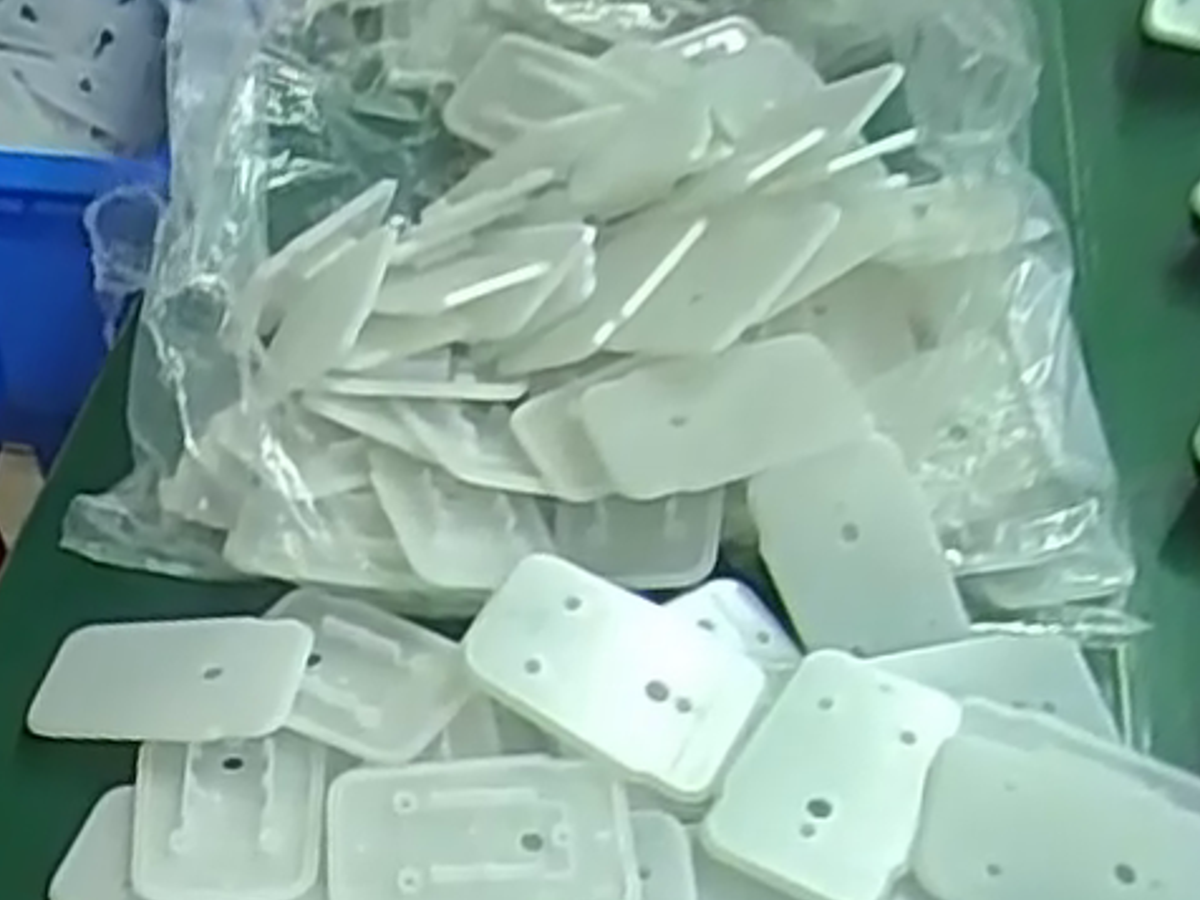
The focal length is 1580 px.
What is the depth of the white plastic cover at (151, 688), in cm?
39.7
